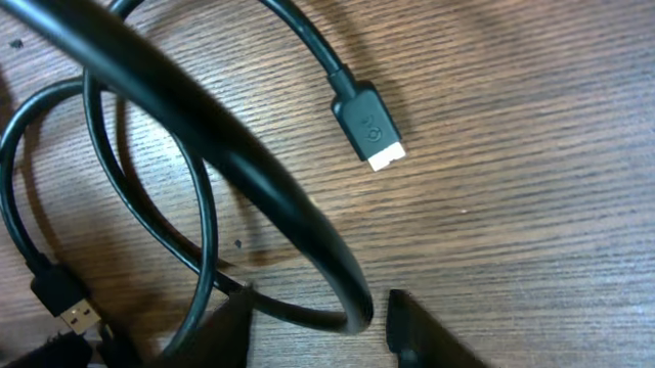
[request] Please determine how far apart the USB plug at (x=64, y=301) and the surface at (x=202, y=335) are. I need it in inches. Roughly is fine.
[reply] 5
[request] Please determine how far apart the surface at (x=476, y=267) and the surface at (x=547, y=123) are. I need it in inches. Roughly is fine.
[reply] 2
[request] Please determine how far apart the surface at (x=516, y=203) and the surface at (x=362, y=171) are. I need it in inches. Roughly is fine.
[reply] 2
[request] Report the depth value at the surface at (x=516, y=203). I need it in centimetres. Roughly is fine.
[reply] 11
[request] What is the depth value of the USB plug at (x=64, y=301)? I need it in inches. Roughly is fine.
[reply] 6
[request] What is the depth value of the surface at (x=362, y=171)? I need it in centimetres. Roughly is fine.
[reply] 12
